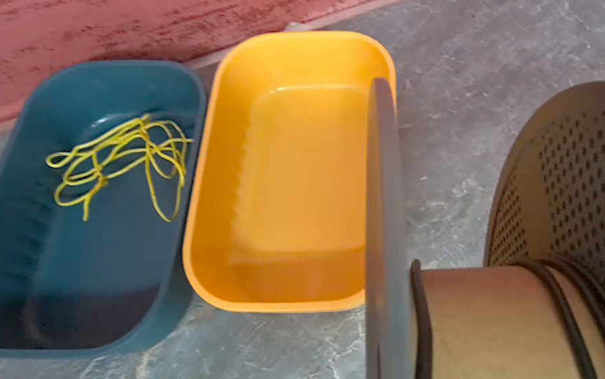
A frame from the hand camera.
**Question:** Please identify which of the point at (x=114, y=192) and the point at (x=197, y=223) is nearest the camera.
**Answer:** point at (x=197, y=223)

**Question:** Roughly how far is the point at (x=74, y=155) from the point at (x=114, y=192) in the actual scene? (Unit: inches)
**Answer:** 1.8

**Question:** If I'm looking through this camera, how far away is the point at (x=452, y=209)? (Unit: inches)
**Answer:** 16.1

**Question:** how far away is the point at (x=451, y=115) from the camera in this shot
(Unit: inches)
**Answer:** 17.7

**Question:** Need depth of the point at (x=64, y=286) from the camera. (Unit: inches)
**Answer:** 18.0

